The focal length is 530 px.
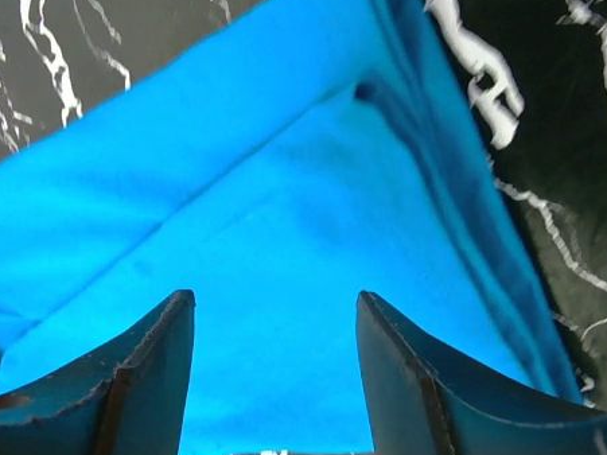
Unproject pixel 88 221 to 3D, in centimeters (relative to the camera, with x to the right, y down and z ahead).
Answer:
(-11.9, -0.3, 28.5)

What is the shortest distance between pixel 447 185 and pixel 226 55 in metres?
0.096

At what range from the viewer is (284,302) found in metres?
0.233

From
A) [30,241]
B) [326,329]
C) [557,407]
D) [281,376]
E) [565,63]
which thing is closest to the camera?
[557,407]

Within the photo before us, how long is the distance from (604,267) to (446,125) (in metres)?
0.066

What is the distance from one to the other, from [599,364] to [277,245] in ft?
0.406

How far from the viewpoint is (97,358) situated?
95 mm

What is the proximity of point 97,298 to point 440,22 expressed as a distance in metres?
0.242

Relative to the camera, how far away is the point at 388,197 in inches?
7.26

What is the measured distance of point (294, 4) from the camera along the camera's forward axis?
178 millimetres

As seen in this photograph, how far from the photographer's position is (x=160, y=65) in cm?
22.9

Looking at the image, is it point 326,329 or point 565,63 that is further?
point 326,329

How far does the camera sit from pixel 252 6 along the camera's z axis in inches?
7.73

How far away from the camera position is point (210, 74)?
209mm

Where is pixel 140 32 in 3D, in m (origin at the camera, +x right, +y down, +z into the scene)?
(-0.071, -0.085, 0.228)

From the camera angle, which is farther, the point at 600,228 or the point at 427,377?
the point at 600,228

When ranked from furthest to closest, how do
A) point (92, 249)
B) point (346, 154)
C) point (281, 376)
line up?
point (92, 249) → point (281, 376) → point (346, 154)

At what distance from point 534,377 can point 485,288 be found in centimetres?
3.7

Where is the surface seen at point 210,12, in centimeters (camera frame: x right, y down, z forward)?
(-3.7, -8.5, 20.6)

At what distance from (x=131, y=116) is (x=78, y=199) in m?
0.070

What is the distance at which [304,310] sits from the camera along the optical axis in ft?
0.751

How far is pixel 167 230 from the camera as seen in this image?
252 millimetres

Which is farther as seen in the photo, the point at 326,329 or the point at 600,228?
the point at 326,329
